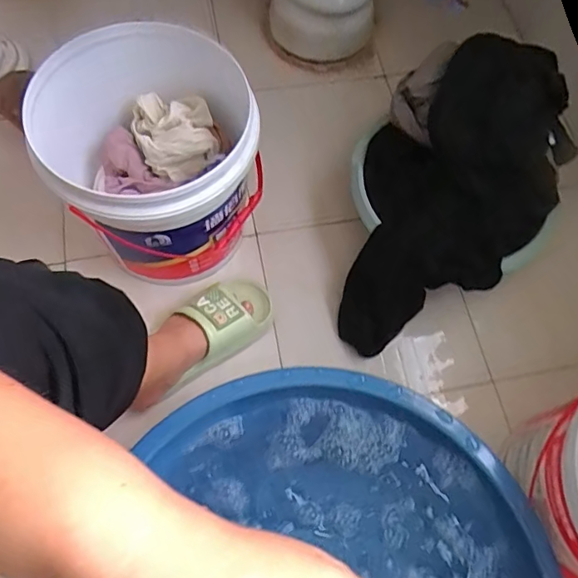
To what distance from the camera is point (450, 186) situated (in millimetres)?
631

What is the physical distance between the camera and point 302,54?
2.968 ft

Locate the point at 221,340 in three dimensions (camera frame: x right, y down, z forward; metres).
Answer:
(-0.092, 0.070, 0.670)

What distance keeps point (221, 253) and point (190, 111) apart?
0.198 meters

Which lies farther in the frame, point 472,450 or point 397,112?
point 397,112

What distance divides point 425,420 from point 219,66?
55.5 centimetres

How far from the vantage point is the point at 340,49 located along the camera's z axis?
0.923 meters

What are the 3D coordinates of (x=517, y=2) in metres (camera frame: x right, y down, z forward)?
(0.497, -0.623, 1.082)

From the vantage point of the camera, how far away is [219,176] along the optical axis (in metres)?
0.548

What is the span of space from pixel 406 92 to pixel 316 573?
661 mm

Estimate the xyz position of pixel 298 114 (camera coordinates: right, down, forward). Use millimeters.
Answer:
(19, -332, 943)

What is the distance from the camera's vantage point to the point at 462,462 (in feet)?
1.820

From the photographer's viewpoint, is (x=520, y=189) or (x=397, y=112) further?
(x=397, y=112)

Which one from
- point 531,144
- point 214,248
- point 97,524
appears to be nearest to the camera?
point 97,524

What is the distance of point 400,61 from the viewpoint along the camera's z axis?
37.44 inches

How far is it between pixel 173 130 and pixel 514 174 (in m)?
0.435

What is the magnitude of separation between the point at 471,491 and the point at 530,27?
1.027m

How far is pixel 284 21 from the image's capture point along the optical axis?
0.851 metres

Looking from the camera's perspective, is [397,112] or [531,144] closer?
[531,144]

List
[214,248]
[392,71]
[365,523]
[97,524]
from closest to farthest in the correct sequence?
[97,524], [365,523], [214,248], [392,71]

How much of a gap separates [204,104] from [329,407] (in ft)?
1.394

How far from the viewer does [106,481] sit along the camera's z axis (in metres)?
0.164

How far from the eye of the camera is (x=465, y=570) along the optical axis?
516 mm
